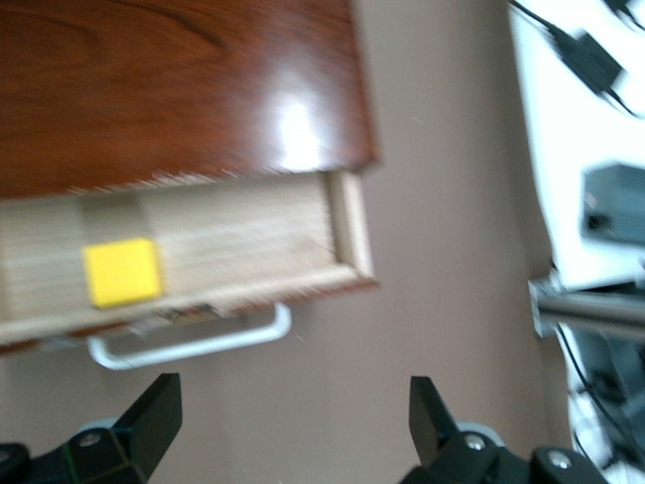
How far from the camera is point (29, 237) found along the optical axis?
339mm

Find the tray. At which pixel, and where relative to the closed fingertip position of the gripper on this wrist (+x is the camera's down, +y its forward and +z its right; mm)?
(348,237), offset (-66, 216, 33)

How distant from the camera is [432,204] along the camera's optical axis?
572mm

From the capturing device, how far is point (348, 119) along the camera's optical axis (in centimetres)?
32.4

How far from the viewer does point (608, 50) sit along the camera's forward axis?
653mm

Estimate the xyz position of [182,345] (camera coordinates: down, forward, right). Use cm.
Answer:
(12.6, 47.9, -17.5)

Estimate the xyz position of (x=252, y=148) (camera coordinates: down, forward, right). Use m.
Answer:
(-0.074, 0.303, -0.056)

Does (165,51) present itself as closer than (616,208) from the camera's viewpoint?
Yes

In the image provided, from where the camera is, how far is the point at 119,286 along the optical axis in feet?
1.05

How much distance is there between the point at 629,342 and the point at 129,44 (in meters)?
0.74

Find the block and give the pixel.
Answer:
(123, 272)

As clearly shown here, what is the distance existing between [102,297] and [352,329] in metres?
0.32

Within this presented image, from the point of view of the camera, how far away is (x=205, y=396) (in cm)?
48.3

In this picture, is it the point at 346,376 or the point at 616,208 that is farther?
the point at 616,208

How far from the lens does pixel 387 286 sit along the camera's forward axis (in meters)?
0.55

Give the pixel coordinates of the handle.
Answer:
[192, 348]

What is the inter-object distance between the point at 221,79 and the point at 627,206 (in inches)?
25.49

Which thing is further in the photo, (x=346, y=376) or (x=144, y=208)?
(x=346, y=376)

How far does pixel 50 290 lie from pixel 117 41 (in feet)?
0.72

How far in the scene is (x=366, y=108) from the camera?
0.33m
